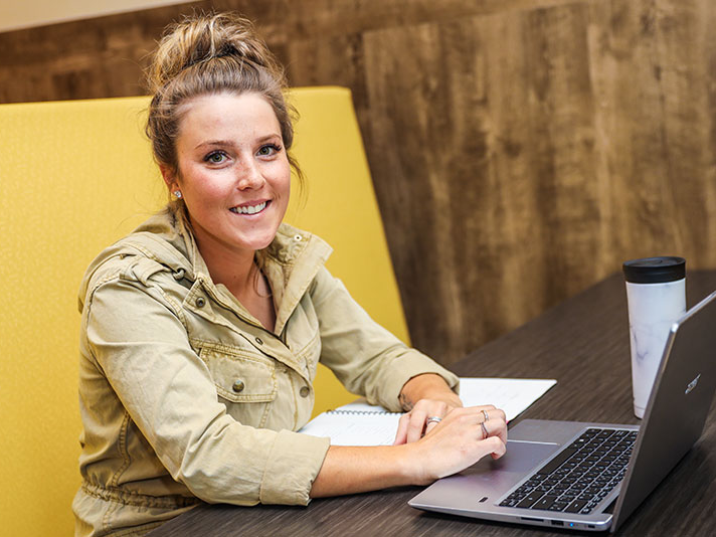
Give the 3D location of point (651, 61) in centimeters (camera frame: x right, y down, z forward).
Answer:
(65, -46, 195)

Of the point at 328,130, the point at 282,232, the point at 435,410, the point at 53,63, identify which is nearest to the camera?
the point at 435,410

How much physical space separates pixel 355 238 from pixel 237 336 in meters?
0.96

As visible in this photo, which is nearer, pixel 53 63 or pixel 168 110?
pixel 168 110

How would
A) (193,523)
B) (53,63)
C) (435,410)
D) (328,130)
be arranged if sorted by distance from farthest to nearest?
(53,63)
(328,130)
(435,410)
(193,523)

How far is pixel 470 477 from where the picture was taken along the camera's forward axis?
3.06 feet

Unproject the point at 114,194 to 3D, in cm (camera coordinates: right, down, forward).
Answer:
(-42, -13, 151)

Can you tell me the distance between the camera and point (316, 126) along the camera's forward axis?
2019mm

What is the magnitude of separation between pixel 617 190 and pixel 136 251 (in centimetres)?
131

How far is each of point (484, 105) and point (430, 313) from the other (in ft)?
1.87

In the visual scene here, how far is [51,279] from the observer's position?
136 centimetres

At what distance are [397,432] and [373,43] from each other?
4.49 ft

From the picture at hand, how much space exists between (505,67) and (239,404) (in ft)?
4.14

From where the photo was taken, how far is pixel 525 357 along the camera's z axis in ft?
4.83

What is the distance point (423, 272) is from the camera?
234 cm

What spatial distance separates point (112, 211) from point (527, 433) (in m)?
0.81

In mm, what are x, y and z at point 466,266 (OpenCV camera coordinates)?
(279, -4, 2279)

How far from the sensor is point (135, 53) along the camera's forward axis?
2445 mm

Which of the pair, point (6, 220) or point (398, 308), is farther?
point (398, 308)

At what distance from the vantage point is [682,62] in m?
1.92

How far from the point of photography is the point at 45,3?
252 centimetres

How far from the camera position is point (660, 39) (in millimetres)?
1931

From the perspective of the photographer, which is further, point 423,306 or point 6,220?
point 423,306
